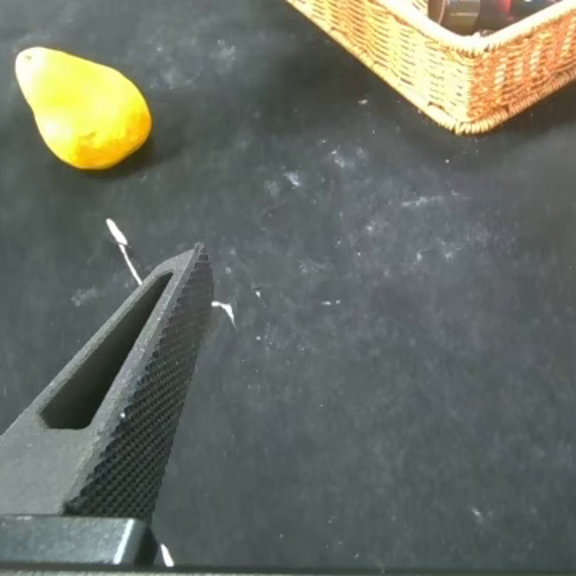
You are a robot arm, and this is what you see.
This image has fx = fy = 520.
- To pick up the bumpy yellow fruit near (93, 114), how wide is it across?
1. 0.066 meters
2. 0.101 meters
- 1
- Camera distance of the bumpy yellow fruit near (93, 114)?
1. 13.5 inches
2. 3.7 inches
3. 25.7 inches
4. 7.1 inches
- 1
